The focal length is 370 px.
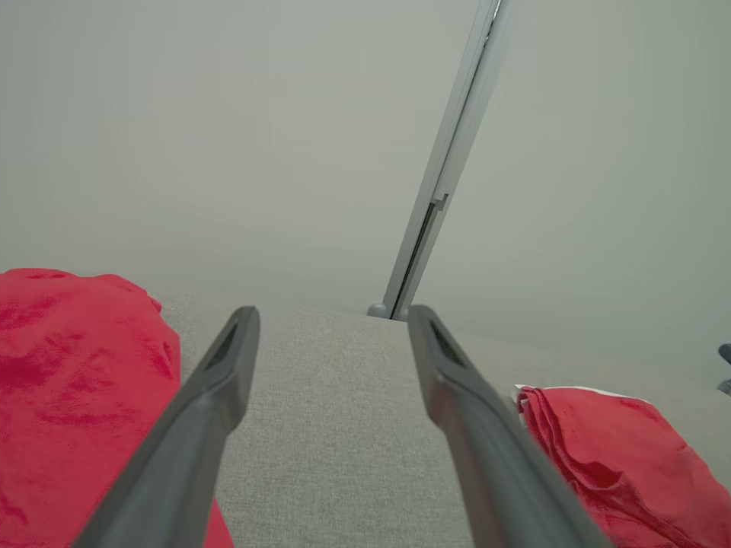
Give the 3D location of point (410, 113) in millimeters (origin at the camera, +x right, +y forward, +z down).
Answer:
(78, 681, -288)

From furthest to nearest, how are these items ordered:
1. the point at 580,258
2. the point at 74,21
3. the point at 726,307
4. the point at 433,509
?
the point at 726,307, the point at 580,258, the point at 74,21, the point at 433,509

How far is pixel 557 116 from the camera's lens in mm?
714

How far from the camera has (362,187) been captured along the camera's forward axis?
2.371 feet

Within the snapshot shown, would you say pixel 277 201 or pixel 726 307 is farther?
pixel 726 307

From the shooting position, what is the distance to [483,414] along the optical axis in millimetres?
70

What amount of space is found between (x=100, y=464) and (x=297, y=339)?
0.209 meters

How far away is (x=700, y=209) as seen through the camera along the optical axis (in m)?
0.826

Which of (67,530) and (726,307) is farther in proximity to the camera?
(726,307)

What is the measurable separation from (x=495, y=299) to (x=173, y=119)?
2.415ft

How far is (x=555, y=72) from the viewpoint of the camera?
0.685m

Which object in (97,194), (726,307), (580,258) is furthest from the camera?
(726,307)

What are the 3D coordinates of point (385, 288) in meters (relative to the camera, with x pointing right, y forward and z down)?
(0.043, 0.816, 0.029)

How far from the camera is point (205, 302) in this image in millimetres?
401

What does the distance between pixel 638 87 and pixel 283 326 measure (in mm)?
778

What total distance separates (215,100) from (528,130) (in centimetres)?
56.4

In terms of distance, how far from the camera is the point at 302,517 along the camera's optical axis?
20.4cm

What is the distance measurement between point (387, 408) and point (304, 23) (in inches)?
23.86

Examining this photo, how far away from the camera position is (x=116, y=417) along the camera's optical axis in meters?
0.203

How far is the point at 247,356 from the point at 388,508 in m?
0.191

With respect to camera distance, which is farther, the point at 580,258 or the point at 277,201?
the point at 580,258

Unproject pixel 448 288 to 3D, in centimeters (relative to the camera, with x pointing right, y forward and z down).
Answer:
(18.1, 83.2, 2.9)

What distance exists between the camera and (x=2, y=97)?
0.573 m
